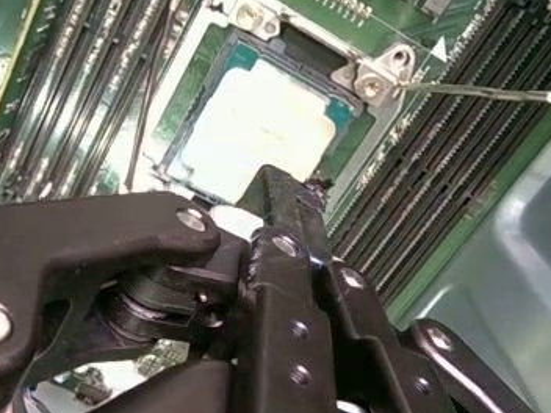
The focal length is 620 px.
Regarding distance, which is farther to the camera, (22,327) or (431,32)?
(431,32)

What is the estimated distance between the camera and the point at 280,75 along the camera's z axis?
206mm

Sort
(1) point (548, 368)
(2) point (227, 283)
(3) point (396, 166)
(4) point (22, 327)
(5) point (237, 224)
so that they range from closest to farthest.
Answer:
(4) point (22, 327) < (2) point (227, 283) < (5) point (237, 224) < (1) point (548, 368) < (3) point (396, 166)

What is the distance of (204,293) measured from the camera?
4.35 inches

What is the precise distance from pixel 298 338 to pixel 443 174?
153 mm

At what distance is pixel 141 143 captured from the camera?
21.8 cm

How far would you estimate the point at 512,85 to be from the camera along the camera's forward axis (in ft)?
0.706

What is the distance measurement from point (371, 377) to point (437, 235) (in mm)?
150

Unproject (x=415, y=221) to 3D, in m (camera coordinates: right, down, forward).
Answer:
(0.052, 0.006, 0.236)

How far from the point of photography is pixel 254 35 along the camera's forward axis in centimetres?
20.5

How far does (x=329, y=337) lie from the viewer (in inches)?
3.76

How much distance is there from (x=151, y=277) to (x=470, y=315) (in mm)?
152

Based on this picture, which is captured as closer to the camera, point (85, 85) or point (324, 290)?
point (324, 290)

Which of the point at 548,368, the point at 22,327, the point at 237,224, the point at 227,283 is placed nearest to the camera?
the point at 22,327

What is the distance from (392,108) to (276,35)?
0.048 meters

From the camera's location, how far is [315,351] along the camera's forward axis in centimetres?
8.9

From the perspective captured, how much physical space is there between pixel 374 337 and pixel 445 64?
13.6cm

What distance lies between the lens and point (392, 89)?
0.214 metres

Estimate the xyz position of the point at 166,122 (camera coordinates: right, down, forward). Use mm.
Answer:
(-38, -29, 216)

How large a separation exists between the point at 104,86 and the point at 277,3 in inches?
2.51

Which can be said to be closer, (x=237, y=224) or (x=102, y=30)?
(x=237, y=224)

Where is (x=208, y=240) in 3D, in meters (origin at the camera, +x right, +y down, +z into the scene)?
(-0.012, 0.006, 0.109)

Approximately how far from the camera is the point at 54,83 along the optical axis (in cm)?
20.6
